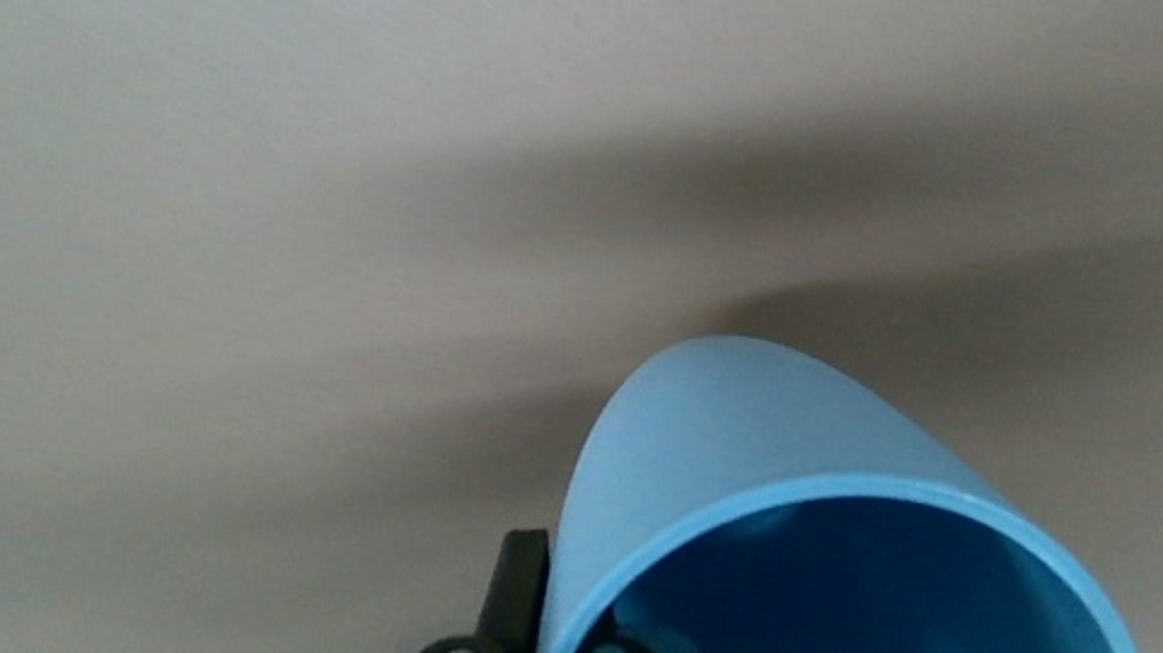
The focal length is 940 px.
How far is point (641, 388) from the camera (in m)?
0.197
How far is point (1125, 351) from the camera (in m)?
0.291
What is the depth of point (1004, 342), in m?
0.289
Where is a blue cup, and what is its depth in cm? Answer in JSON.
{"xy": [845, 559], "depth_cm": 20.8}
